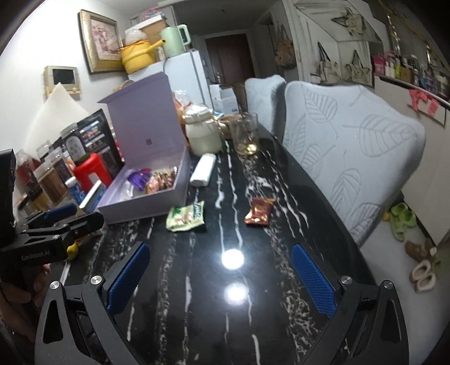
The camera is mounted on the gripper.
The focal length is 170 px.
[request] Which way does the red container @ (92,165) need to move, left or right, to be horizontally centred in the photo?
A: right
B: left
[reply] A
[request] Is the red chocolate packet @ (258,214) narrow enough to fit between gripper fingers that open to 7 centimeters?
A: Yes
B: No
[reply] A
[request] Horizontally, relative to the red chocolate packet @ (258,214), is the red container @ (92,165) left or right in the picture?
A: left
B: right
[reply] A
